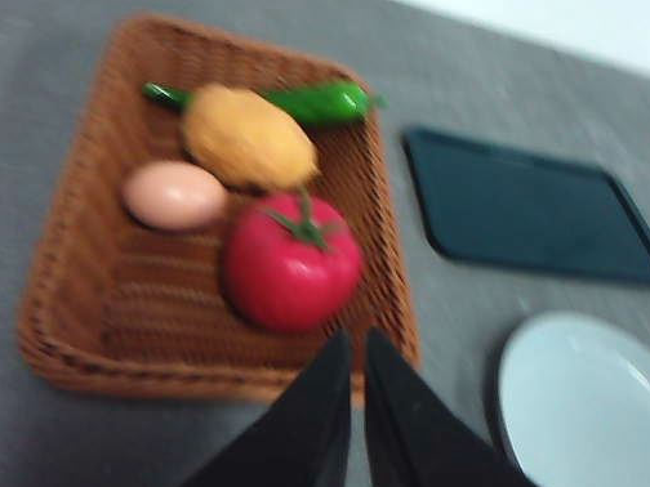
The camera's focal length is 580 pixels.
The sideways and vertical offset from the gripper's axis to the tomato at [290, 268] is 1.4 in to the left and 2.7 in down.
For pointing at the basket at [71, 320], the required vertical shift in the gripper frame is down.
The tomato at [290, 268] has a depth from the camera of 12.1 in.
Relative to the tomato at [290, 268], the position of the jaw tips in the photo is lower.
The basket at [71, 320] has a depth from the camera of 11.2 in.
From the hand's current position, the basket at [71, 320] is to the left.
